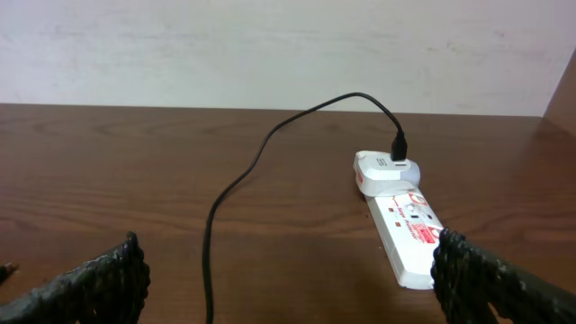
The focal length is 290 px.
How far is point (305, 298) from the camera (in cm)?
26.0
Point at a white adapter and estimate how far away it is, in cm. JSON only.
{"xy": [409, 225], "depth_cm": 30.2}
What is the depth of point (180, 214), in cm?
34.8
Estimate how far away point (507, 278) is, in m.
0.066
